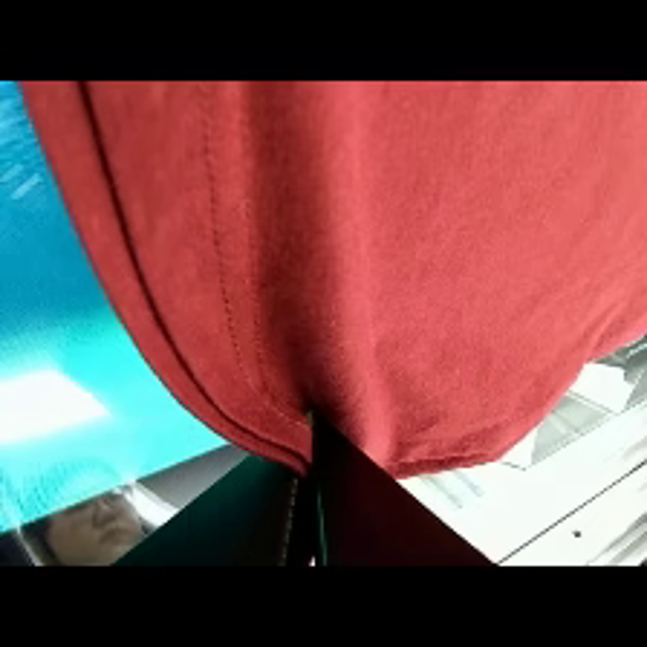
<question>What is the distance between the camera and the spot at x=18, y=431? [inches] Round it.</question>
<answer>6</answer>
<question>Guess how far the spot at x=27, y=434 is from the lens. [inches] Round it.</question>
<answer>6</answer>
<question>Depth to the spot at x=24, y=452, please. [inches] Round it.</question>
<answer>7</answer>
